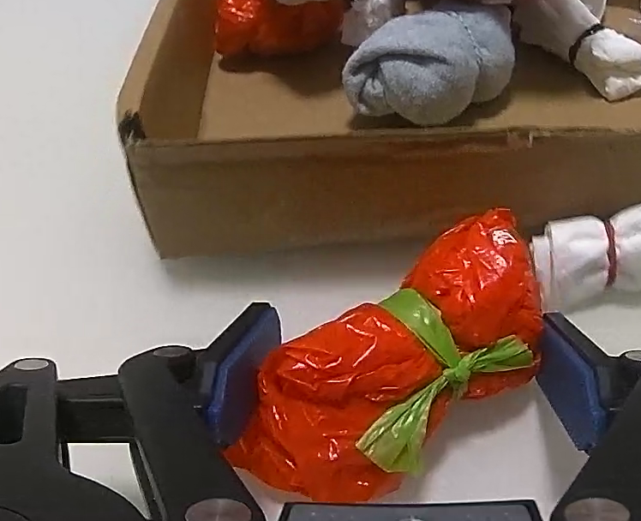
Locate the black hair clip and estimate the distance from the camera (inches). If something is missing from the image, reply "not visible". not visible
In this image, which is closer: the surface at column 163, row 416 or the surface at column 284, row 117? the surface at column 163, row 416
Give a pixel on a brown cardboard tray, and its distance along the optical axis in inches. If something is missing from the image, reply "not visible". column 500, row 167, 6.4 inches
